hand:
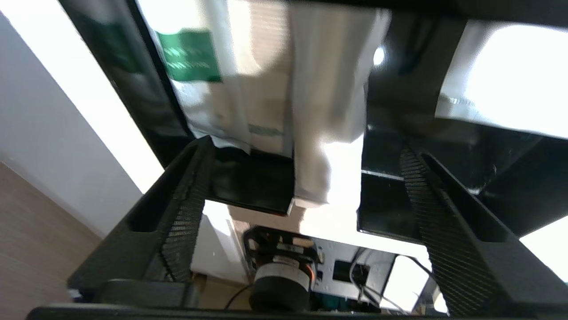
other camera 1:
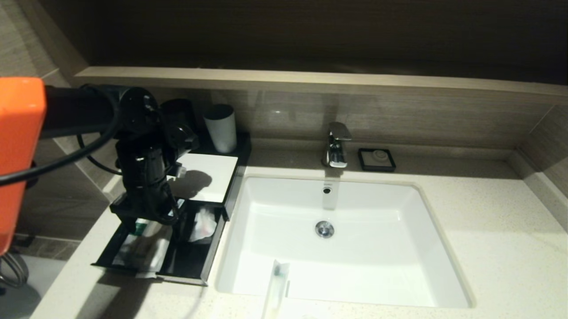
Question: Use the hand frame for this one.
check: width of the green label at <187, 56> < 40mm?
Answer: Yes

